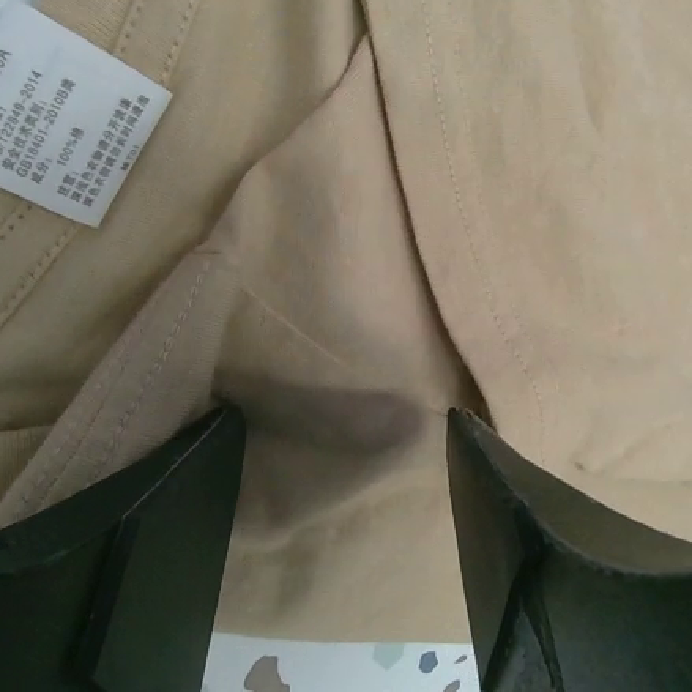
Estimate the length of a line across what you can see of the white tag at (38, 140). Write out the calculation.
Physical size ≈ 3.2 cm
Opposite edges: (9, 192), (92, 45)
Apparent size = sqrt((92 - 9)^2 + (192 - 45)^2) = 169 px
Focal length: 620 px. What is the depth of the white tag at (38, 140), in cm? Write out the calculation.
Depth = focal length * physical size / apparent size = 620 * 3.2 / 169 = 11.7 cm
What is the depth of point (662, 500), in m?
0.25
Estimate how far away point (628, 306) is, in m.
0.21
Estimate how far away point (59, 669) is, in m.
0.06
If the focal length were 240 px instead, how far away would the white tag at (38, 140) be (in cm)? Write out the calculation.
Depth = focal length * physical size / apparent size = 240 * 3.2 / 169 = 4.5 cm
